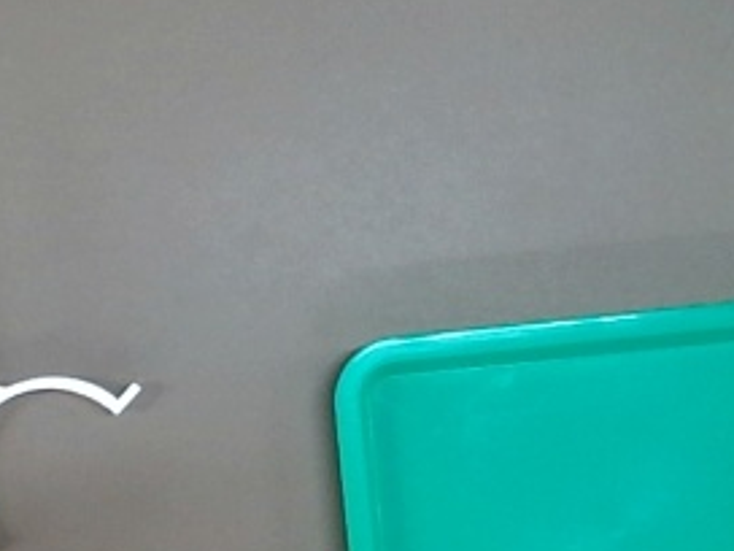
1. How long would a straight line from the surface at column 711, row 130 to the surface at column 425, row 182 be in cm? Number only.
17.2
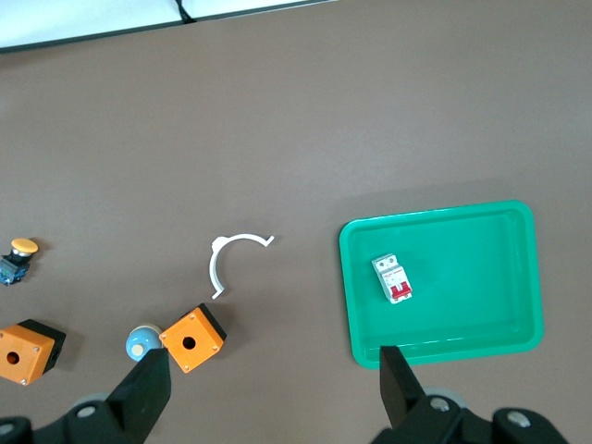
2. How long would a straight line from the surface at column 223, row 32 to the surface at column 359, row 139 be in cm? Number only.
30.4
